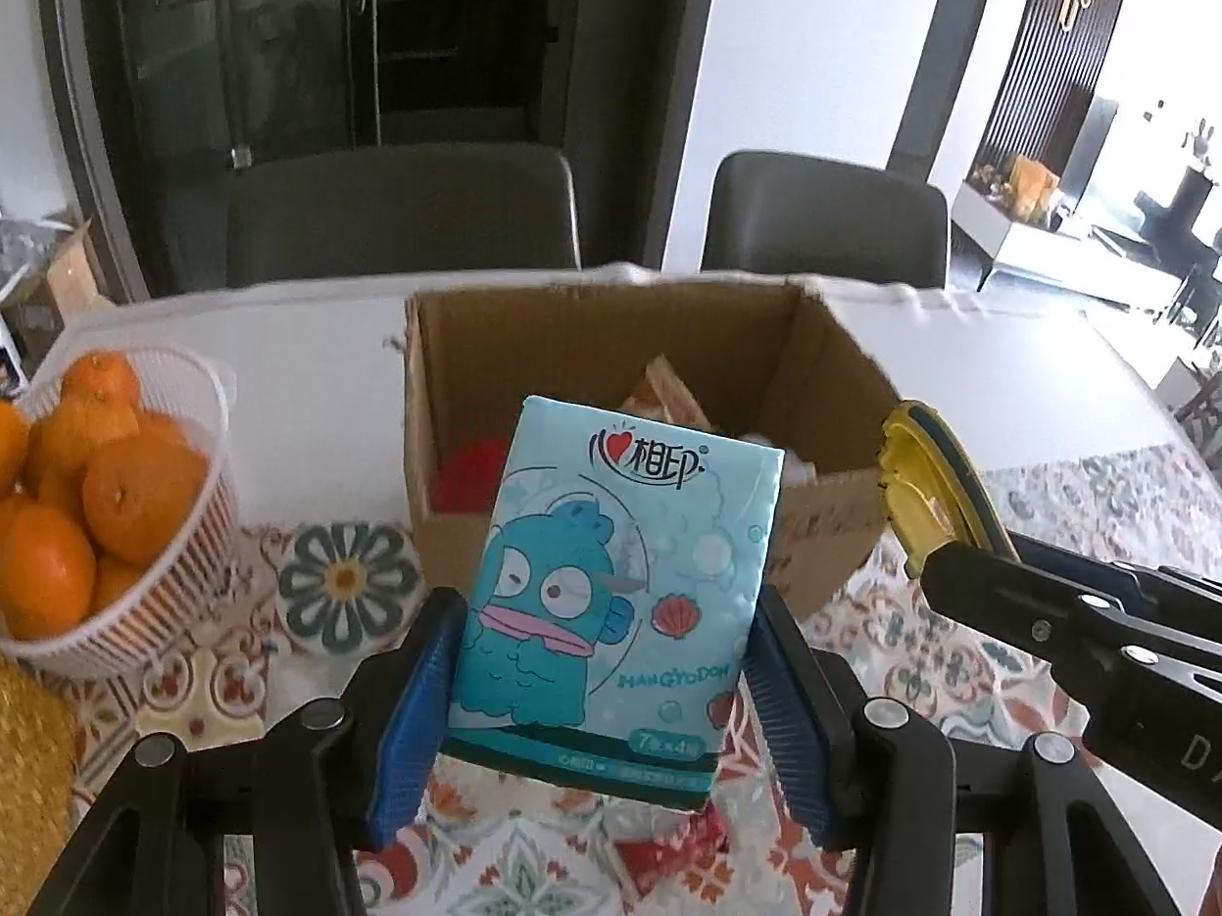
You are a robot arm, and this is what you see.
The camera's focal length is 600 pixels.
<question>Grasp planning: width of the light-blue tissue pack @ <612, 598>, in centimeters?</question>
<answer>5 cm</answer>
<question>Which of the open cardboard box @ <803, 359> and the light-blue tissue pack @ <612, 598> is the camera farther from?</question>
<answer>The open cardboard box</answer>
